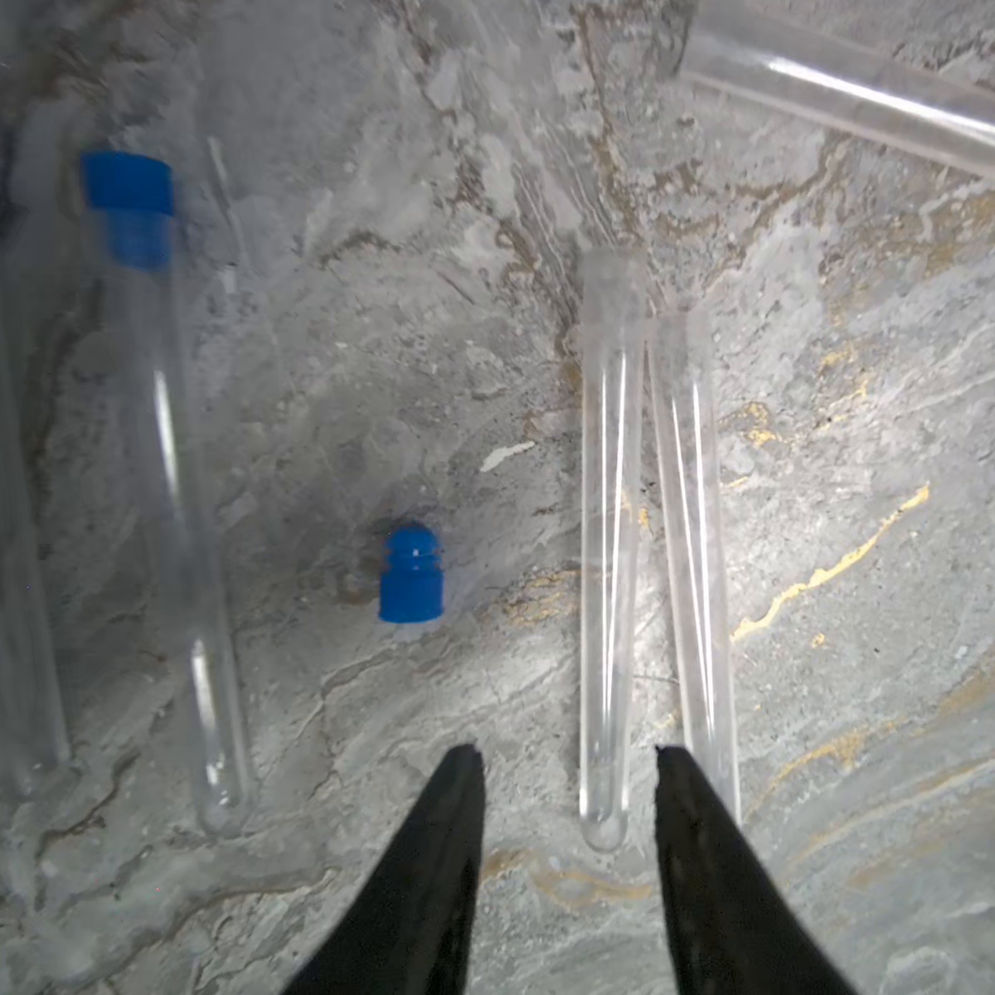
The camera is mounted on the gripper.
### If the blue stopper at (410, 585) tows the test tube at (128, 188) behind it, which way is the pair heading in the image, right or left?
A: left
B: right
B

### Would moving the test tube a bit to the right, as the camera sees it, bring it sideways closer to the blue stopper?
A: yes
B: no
A

